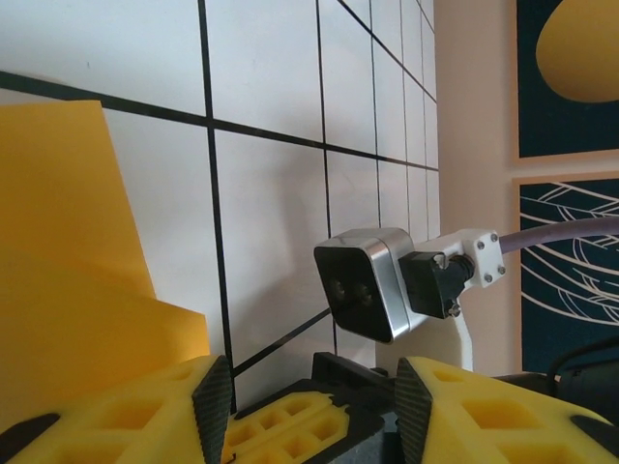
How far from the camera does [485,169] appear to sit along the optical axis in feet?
1.996

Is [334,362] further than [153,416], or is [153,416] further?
[334,362]

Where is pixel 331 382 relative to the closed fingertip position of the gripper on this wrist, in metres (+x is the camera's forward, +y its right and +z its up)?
(0.080, 0.009, -0.033)

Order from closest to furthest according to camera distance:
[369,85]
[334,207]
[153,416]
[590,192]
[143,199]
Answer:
[153,416]
[143,199]
[334,207]
[369,85]
[590,192]

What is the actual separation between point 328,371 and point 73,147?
0.144 meters

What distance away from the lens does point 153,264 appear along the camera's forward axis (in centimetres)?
12.2

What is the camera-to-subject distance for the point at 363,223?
0.290 m

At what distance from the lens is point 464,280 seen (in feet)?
0.460

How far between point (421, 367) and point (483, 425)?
1.5cm

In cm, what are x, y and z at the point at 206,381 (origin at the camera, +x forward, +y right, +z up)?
(7.7, -2.0, -3.0)

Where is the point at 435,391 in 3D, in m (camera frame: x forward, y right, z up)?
(0.071, 0.024, -0.030)

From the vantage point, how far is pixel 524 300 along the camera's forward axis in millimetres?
607

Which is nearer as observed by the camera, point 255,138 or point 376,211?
point 255,138

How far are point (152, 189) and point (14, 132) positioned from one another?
0.041m

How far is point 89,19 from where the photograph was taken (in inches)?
4.09

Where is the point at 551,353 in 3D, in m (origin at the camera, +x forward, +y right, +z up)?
(0.599, 0.386, -0.188)

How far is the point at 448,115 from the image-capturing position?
2.027 ft

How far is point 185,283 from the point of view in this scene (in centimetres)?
13.4

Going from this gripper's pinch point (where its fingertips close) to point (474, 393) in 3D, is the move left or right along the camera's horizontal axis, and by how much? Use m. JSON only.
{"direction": "right", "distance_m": 0.030}

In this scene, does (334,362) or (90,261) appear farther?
(334,362)

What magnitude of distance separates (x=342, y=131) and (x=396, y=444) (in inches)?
7.52

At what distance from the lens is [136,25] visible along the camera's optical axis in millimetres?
117

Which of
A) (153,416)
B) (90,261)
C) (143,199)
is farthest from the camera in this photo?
(143,199)

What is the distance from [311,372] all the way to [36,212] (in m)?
0.166

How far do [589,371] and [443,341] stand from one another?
7.9cm

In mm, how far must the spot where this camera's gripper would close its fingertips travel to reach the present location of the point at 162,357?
47

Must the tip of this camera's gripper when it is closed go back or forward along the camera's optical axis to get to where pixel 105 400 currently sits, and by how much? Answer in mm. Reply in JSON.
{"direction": "back", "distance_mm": 25}
